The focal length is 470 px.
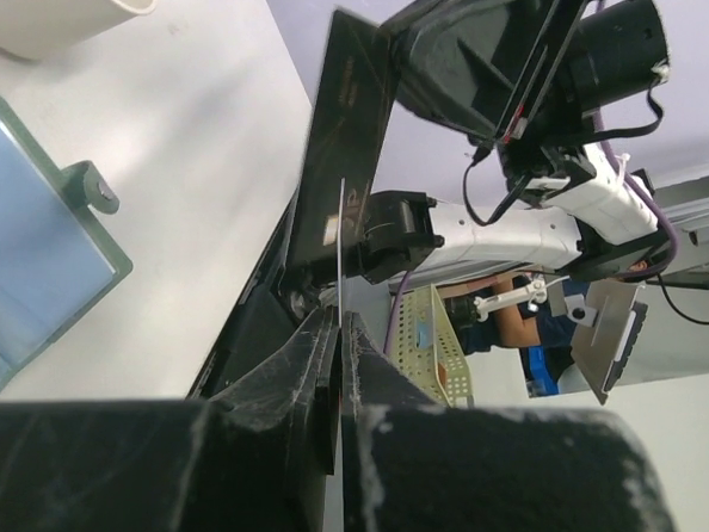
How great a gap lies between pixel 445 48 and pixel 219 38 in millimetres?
369

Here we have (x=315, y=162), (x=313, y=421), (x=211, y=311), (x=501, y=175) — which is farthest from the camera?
(x=501, y=175)

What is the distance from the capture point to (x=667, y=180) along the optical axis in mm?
766

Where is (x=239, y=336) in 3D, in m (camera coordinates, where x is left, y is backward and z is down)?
(0.095, -0.387, 0.059)

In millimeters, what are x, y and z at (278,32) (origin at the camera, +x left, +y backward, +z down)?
(106, -647, -325)

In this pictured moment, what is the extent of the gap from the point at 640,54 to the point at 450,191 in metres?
0.554

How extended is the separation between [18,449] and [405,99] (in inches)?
8.12

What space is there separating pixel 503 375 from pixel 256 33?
94.41 inches

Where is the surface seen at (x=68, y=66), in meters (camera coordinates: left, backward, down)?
(0.176, -0.285, -0.123)

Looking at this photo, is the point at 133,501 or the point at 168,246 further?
the point at 168,246

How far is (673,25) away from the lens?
0.625 meters

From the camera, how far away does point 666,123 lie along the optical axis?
0.708 metres

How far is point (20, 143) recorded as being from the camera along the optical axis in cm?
24.3

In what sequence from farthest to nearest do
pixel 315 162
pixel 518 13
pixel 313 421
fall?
1. pixel 518 13
2. pixel 315 162
3. pixel 313 421

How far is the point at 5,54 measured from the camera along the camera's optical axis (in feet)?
0.812

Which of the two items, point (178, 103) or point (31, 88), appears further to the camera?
point (178, 103)

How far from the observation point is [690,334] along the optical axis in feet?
7.113

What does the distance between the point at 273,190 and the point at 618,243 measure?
0.385 m

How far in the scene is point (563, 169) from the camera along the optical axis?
0.345 meters

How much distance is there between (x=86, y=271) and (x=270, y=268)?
0.215 metres

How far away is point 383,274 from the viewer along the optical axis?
50.0 centimetres

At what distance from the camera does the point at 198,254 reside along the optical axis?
36.5 cm

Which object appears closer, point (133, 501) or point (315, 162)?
point (133, 501)
